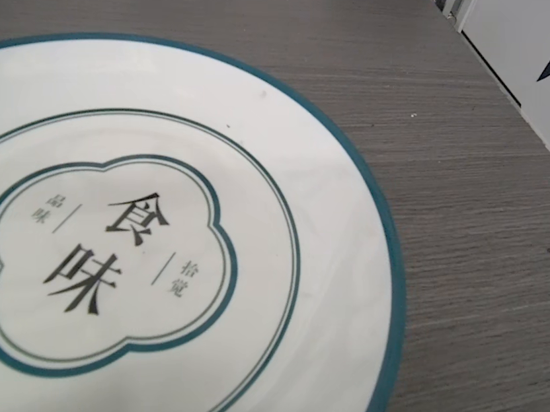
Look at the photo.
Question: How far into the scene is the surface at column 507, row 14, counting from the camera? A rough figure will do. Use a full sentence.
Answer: The distance from the camera to the surface at column 507, row 14 is 0.40 metres.

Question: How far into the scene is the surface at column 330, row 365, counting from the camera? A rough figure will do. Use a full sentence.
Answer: The distance from the camera to the surface at column 330, row 365 is 0.13 metres.

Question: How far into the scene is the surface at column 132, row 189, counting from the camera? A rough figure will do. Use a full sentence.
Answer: The distance from the camera to the surface at column 132, row 189 is 0.18 metres.

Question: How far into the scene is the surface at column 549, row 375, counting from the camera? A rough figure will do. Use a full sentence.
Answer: The distance from the camera to the surface at column 549, row 375 is 0.19 metres.

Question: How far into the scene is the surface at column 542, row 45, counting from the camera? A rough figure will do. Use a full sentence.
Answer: The distance from the camera to the surface at column 542, row 45 is 0.37 metres.

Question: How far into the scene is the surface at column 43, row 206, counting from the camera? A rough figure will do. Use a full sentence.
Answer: The distance from the camera to the surface at column 43, row 206 is 0.17 metres.

